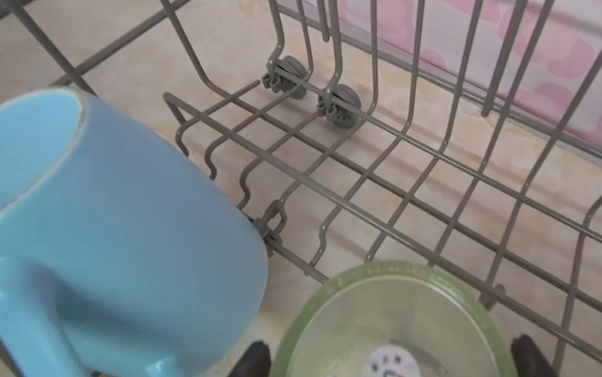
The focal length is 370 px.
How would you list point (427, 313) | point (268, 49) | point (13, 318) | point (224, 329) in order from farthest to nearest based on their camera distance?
point (268, 49) > point (224, 329) > point (13, 318) > point (427, 313)

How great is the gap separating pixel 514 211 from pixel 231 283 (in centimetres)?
16.0

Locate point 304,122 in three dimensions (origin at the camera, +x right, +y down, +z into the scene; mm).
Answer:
(5, -43, 254)

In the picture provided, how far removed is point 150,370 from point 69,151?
0.084 m

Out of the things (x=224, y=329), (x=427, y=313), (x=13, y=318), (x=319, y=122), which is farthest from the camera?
(x=319, y=122)

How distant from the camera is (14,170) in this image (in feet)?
0.472

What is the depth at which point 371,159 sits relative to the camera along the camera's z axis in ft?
0.874

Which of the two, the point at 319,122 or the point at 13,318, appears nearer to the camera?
the point at 13,318

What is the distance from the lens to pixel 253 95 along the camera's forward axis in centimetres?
32.7

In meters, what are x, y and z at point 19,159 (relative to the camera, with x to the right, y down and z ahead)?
(-0.088, -0.010, 0.144)

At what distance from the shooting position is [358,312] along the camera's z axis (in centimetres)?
8.8

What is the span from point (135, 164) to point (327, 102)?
0.159 meters

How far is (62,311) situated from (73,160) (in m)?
0.042

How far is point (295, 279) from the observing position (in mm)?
244

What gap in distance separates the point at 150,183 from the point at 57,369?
52mm

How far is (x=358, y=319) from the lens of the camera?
87 mm

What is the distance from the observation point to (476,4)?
0.150 metres

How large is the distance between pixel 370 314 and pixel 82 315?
0.092 meters

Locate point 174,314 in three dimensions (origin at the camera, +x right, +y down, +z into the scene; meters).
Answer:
(-0.043, 0.041, 0.150)

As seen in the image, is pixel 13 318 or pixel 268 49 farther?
pixel 268 49

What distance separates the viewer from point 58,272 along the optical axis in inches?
4.87

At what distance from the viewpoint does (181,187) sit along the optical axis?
148mm
